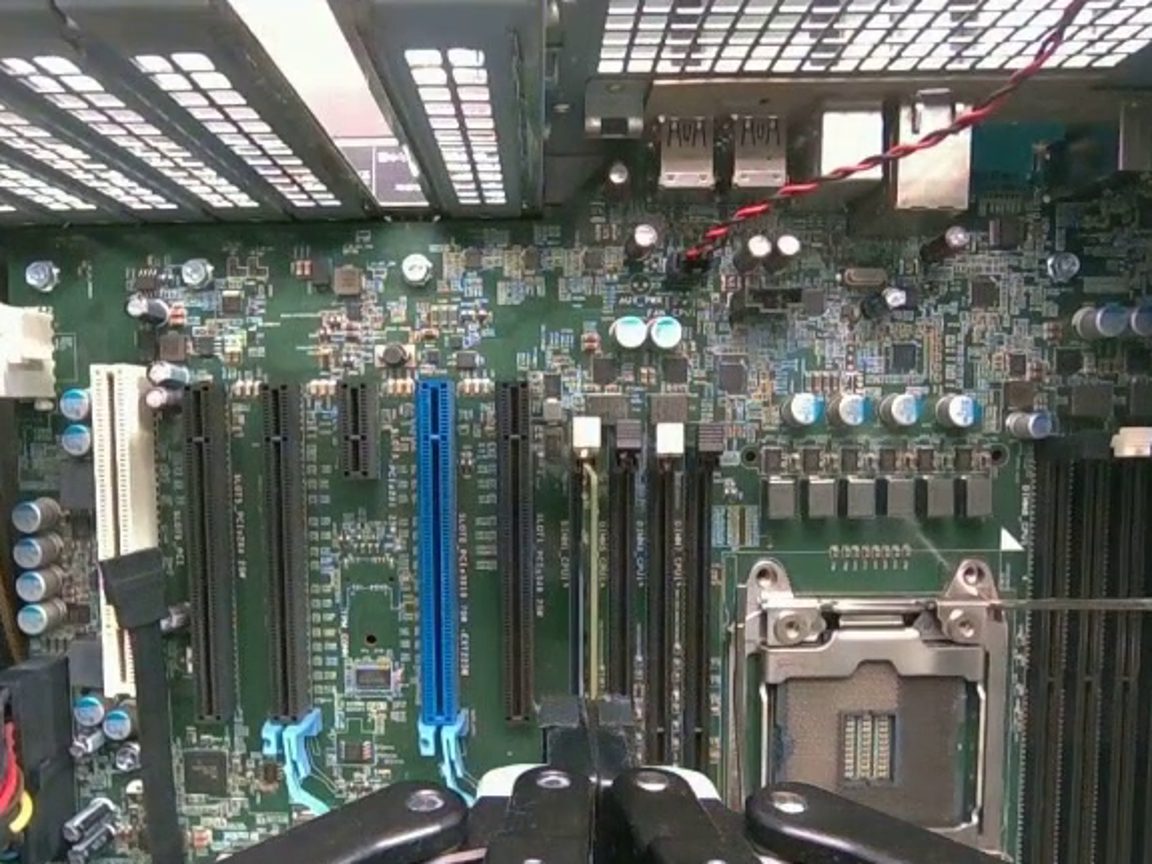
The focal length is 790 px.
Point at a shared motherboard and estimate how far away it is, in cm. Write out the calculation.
Pixel: (453, 474)
Opposite edges: (28, 567), (1036, 516)
Apparent size = √((1036 − 28)² + (567 − 516)²) = 1009 px
True size ≈ 27.6 cm
Distance from the camera = focal length × true size / apparent size = 790 × 27.6 / 1009 = 21.6 cm
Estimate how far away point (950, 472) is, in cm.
21.4
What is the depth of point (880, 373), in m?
0.213
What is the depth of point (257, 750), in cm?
22.2
